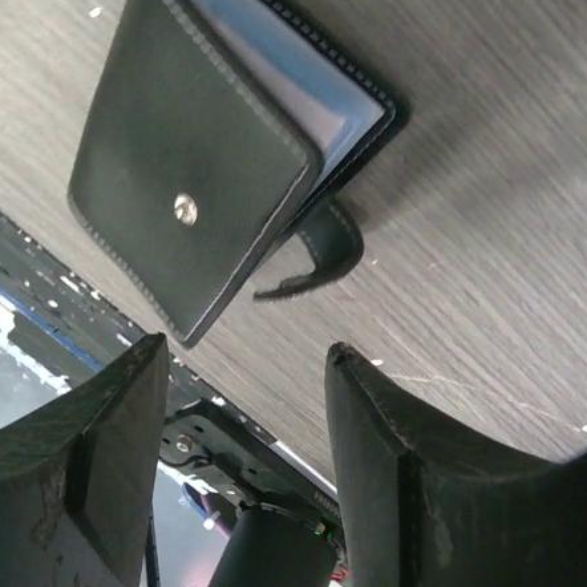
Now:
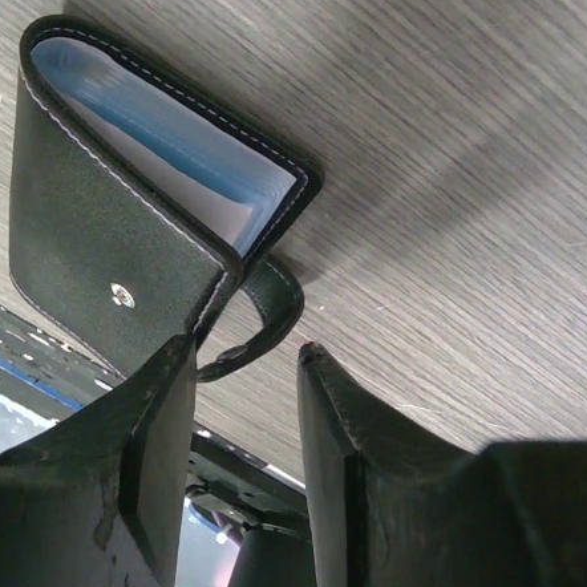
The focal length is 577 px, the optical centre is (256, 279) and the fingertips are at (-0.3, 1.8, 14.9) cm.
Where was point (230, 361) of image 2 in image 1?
[289, 288]
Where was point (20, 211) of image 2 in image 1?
[99, 116]
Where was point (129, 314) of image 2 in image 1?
[186, 233]
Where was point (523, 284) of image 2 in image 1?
[584, 246]
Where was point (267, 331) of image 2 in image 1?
[322, 272]
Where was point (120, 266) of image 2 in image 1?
[192, 173]
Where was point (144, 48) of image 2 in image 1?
out of view
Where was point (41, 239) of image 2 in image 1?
[114, 148]
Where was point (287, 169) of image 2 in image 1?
[377, 102]
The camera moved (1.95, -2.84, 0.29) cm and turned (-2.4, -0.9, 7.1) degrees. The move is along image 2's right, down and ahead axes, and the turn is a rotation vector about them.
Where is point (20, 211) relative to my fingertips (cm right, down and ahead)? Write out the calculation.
Match in image 1: (99, 116)
Lens distortion: small
Corrected for the turn = (99, 116) rotated by (2.4, 0.9, -7.1) degrees = (86, 111)
Disparity in y = 111 - 211 = -100 px
Pixels from centre = 111 - 279 = -168 px
Depth = (focal length * move down - pixels from centre * move ahead) / disparity = (577 * (-2.84) - (-168) * 0.29) / (-100) = (-1638.68 - (-48.72)) / (-100) = -1589.96 / (-100) = 15.9 cm
Right of the camera = (x - centre x) * depth / focal length = (20 - 256) * 15.9 / 577 = -6.5 cm
Down from the camera = (y - centre y) * depth / focal length = (211 - 279) * 15.9 / 577 = -1.9 cm
Offset = (right, down, depth) - fingertips = (-6.5, -1.9, 15.9) - (-0.3, 1.8, 14.9) = (-6.2, -3.7, 1.0) cm
If I closed now, would that point be between the fingertips? no
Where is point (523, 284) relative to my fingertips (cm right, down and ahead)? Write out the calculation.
Match in image 1: (584, 246)
Lens distortion: small
Corrected for the turn = (584, 246) rotated by (2.4, 0.9, -7.1) degrees = (589, 180)
Disparity in y = 180 - 284 = -104 px
Pixels from centre = 180 - 279 = -99 px
Depth = (focal length * move down - pixels from centre * move ahead) / disparity = (577 * (-2.84) - (-99) * 0.29) / (-104) = (-1638.68 - (-28.71)) / (-104) = -1609.97 / (-104) = 15.5 cm
Right of the camera = (x - centre x) * depth / focal length = (523 - 256) * 15.5 / 577 = 7.2 cm
Down from the camera = (y - centre y) * depth / focal length = (284 - 279) * 15.5 / 577 = 0.1 cm
Offset = (right, down, depth) - fingertips = (7.2, 0.1, 15.5) - (-0.3, 1.8, 14.9) = (7.5, -1.7, 0.6) cm
If I closed now, would that point be between the fingertips? no
